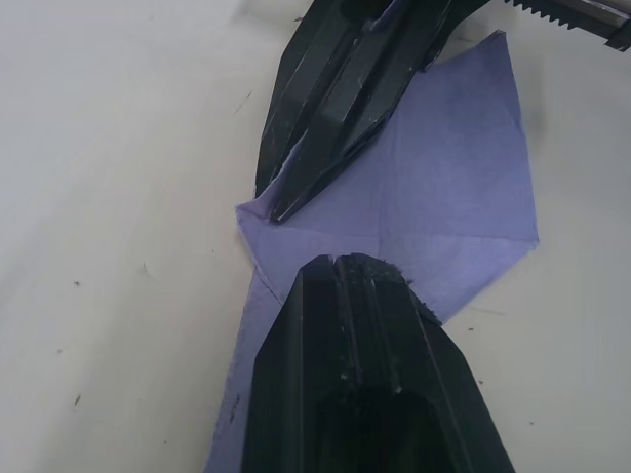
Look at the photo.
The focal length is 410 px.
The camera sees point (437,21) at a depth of 4.2 inches.
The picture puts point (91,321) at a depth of 4.3 inches.
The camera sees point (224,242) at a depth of 4.7 inches.
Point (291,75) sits 4.2 inches from the camera.
